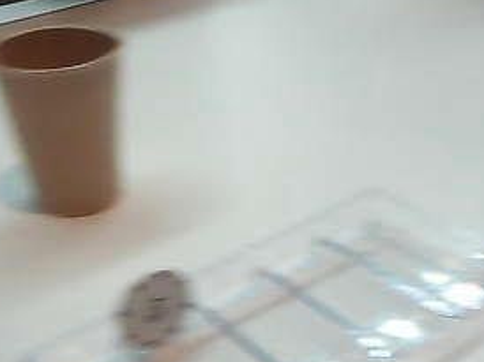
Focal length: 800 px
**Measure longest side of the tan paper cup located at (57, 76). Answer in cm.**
It comes to about 10.6 centimetres.

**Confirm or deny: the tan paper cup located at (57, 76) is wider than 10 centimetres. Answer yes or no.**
no

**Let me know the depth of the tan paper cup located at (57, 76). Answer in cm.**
Maybe 39.8 centimetres.

